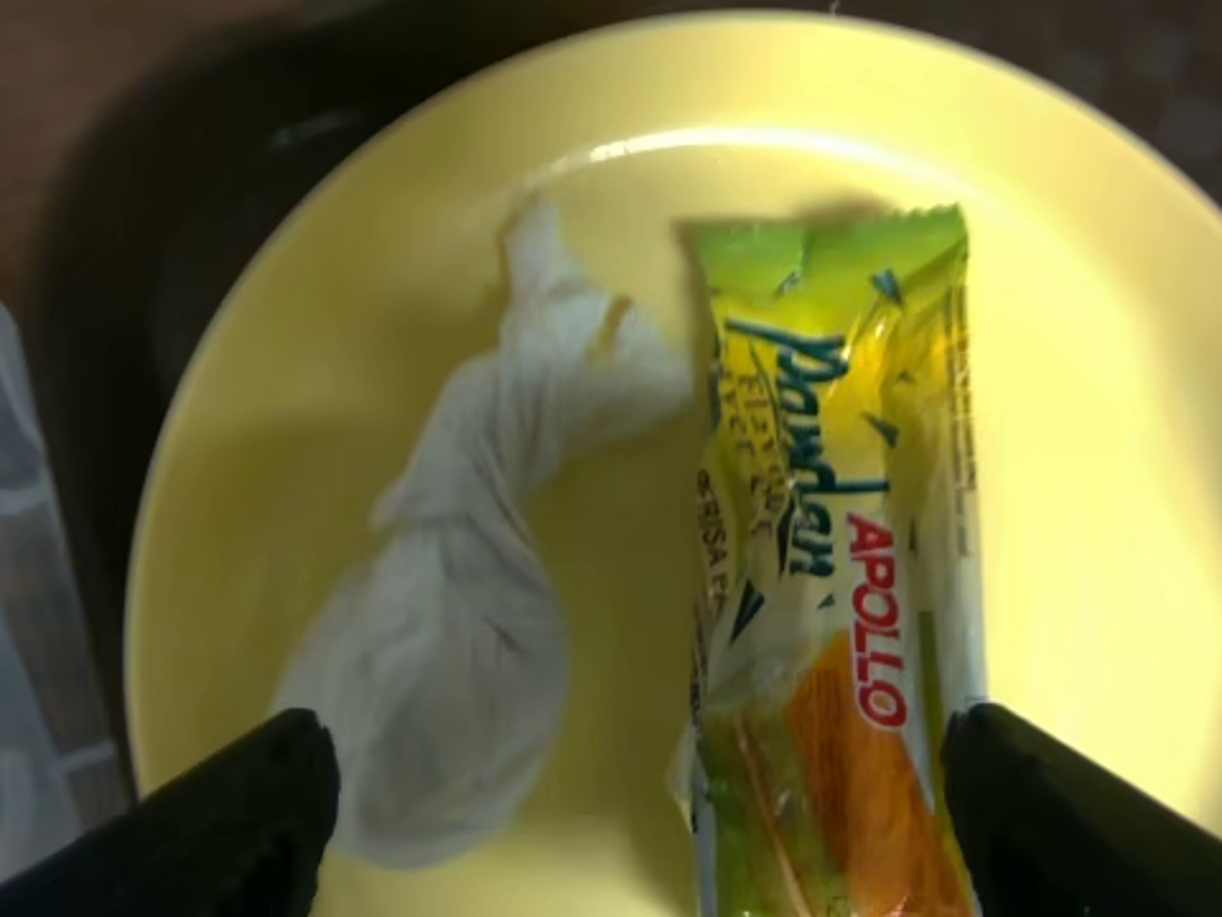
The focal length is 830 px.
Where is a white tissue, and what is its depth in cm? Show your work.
Location: (428, 671)
Edge pixels: (346, 852), (626, 303)
Size in the image = √((626 - 346)² + (852 - 303)²) = 616 px
True size ≈ 9.3 cm
Depth = focal length × true size / size in the image = 830 × 9.3 / 616 = 12.5 cm
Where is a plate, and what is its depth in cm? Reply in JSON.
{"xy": [1202, 645], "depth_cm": 13.6}
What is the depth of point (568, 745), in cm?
13.5
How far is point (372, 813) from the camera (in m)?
0.113
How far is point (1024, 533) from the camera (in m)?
0.142
